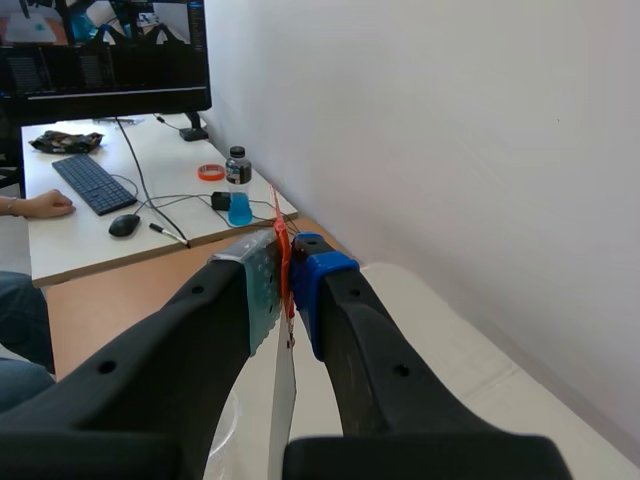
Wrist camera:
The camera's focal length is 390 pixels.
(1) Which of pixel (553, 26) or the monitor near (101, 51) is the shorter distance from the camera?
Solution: Pixel (553, 26)
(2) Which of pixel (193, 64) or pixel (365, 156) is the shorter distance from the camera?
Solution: Pixel (365, 156)
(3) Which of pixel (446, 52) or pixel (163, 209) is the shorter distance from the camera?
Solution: Pixel (446, 52)
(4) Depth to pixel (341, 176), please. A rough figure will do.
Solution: 40 in
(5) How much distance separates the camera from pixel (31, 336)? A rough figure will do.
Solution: 44 in
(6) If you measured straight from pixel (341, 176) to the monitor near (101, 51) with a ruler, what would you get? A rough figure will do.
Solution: 32 in
